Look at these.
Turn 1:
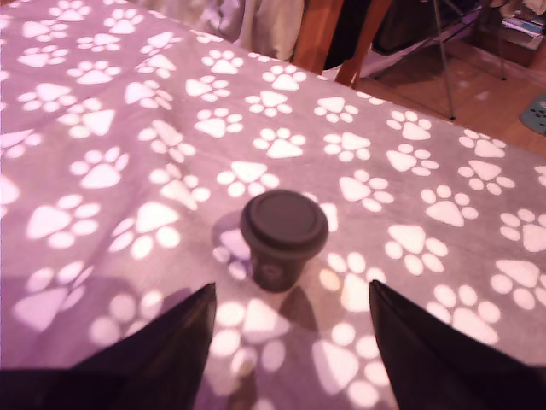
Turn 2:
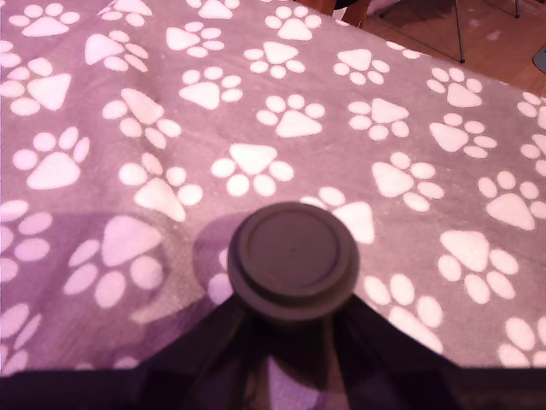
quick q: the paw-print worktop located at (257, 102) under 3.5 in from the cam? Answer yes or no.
no

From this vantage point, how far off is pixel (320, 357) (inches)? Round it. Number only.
5

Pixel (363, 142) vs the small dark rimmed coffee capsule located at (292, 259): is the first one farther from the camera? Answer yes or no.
yes

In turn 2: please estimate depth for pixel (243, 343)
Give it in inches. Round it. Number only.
4

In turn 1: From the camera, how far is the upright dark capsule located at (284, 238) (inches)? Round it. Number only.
6

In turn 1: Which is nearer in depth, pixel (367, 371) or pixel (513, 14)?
pixel (367, 371)

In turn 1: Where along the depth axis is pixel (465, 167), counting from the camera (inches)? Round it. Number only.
10

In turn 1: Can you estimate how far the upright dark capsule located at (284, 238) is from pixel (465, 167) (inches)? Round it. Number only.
7

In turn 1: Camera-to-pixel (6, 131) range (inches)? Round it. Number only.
9

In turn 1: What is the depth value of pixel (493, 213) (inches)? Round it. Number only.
9

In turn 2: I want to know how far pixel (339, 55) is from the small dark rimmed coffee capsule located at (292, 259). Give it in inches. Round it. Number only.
7

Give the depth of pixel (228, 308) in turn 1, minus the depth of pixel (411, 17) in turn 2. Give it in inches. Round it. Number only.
-61

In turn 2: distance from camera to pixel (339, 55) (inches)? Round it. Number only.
9

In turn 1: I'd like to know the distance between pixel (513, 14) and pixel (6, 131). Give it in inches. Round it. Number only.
71

